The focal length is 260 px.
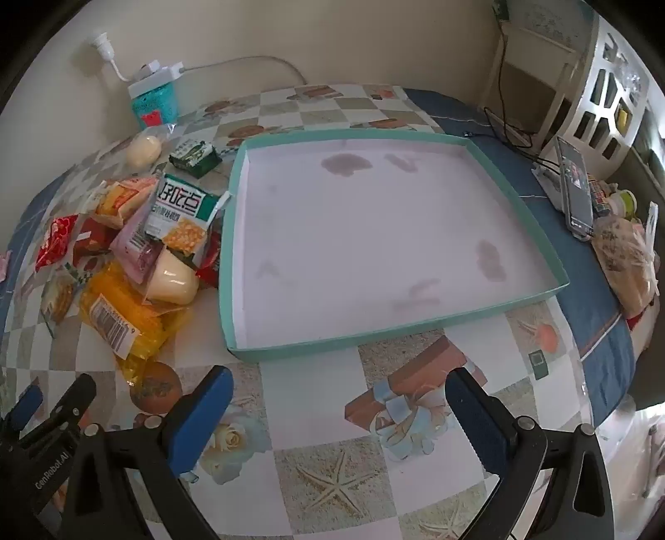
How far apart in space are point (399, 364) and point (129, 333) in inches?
7.18

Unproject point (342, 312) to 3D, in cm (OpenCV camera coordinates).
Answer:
(0.4, 1.4, 17.8)

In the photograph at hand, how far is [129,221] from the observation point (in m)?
0.169

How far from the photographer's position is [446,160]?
0.280 m

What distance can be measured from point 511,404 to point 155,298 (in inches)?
10.77

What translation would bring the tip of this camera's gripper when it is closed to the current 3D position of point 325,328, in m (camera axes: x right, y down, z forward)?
(-0.009, -0.012, 0.044)

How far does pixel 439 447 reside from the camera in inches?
5.31

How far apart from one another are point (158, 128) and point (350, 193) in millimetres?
311

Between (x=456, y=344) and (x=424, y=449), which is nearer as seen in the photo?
(x=424, y=449)

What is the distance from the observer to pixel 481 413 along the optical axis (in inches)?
2.77

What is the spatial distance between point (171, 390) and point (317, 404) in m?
0.106

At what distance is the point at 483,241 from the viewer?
217 mm

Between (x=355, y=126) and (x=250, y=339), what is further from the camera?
(x=355, y=126)

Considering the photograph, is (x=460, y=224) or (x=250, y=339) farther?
(x=460, y=224)

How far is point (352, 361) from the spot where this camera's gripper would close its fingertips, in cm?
3.7

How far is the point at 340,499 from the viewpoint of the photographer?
0.389 ft

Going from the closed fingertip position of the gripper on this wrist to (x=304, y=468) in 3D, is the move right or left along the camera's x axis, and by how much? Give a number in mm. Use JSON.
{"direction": "left", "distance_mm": 21}

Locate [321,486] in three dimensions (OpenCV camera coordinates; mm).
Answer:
(-10, 118, 123)

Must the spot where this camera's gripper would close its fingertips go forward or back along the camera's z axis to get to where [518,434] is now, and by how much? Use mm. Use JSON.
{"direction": "back", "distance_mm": 74}

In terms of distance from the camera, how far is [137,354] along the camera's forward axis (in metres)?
0.134

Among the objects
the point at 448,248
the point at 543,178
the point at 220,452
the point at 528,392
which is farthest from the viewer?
the point at 543,178

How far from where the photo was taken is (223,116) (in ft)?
1.090

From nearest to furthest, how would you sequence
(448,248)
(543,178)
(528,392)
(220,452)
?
(220,452)
(528,392)
(448,248)
(543,178)

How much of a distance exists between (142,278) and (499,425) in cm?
25.0

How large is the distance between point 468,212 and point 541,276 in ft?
0.343

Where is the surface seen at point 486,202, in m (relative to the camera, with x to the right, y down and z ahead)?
(0.173, -0.104, 0.246)

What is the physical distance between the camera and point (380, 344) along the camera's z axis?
0.170 meters
